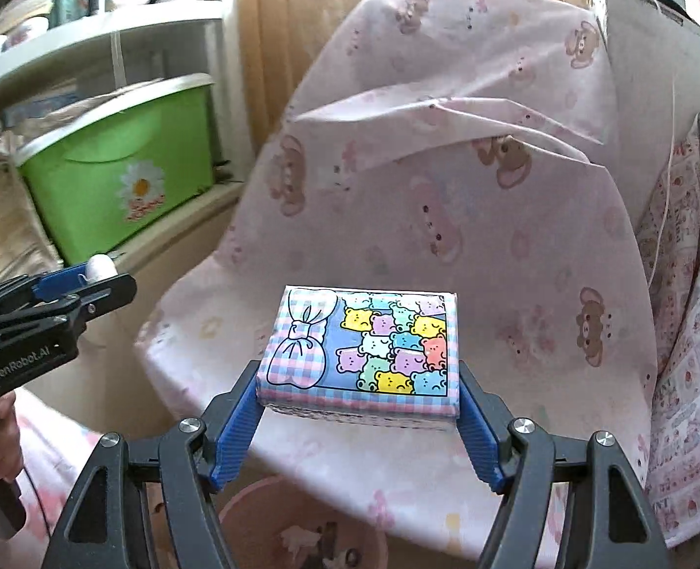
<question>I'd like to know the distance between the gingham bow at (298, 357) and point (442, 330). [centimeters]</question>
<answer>5.3</answer>
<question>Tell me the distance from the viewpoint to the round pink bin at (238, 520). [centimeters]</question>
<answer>33.5</answer>
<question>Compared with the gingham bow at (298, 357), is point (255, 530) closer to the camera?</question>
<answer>No</answer>
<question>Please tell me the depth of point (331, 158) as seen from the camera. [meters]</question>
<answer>0.283</answer>
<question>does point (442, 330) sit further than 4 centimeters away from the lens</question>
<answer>Yes</answer>
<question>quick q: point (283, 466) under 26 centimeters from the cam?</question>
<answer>Yes</answer>
